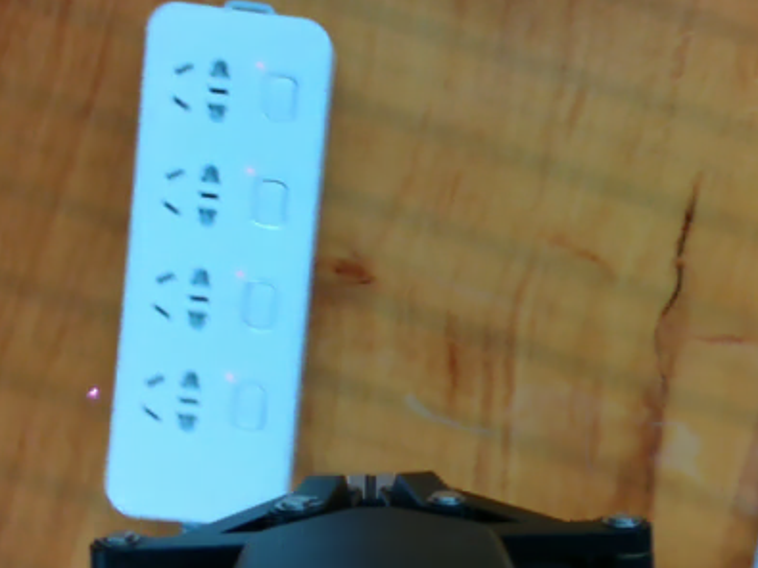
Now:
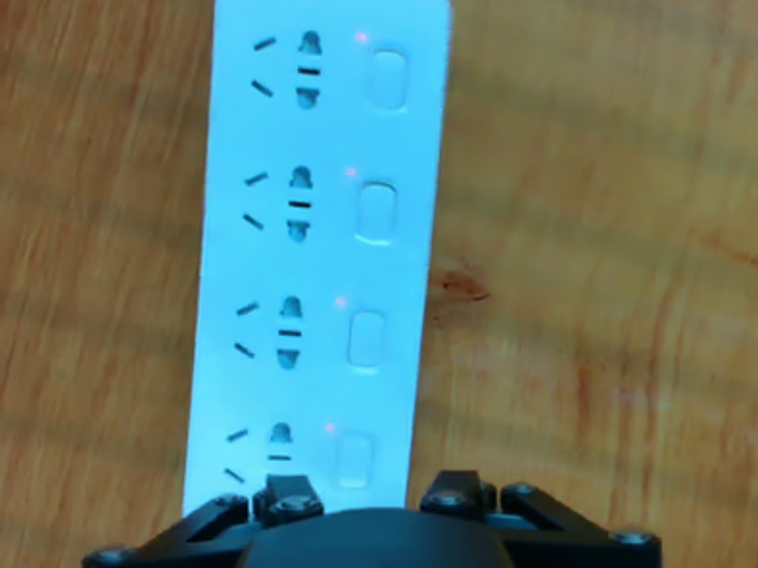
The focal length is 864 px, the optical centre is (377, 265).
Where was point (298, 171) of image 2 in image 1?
[208, 169]
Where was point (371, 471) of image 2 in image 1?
[263, 415]
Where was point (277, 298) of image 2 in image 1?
[189, 270]
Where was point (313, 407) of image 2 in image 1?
[217, 360]
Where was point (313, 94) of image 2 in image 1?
[221, 109]
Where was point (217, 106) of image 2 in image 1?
[146, 117]
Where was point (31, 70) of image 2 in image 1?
[11, 89]
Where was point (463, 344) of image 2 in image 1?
[352, 320]
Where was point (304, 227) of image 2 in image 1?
[212, 214]
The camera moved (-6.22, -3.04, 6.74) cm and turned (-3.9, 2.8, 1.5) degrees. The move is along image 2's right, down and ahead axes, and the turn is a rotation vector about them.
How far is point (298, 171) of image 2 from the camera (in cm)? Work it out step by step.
In image 1: (208, 169)
Lens distortion: small
Corrected for the turn = (208, 169) rotated by (3.9, -2.8, -1.5) degrees = (158, 113)
Parallax in x = 158 − 298 = -140 px
Pixels from centre = 158 − 377 = -219 px
Depth = (focal length × move right − pixels from centre × move ahead) ÷ parallax = (864 × (-6.22) − (-219) × 6.74) ÷ (-140) = (-5374.08 − (-1476.06)) ÷ (-140) = -3898.02 ÷ (-140) = 27.8 cm
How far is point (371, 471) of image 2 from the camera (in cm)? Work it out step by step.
In image 1: (263, 415)
Lens distortion: small
Corrected for the turn = (263, 415) rotated by (3.9, -2.8, -1.5) degrees = (224, 359)
Parallax in x = 224 − 371 = -147 px
Pixels from centre = 224 − 377 = -153 px
Depth = (focal length × move right − pixels from centre × move ahead) ÷ parallax = (864 × (-6.22) − (-153) × 6.74) ÷ (-147) = (-5374.08 − (-1031.22)) ÷ (-147) = -4342.86 ÷ (-147) = 29.5 cm
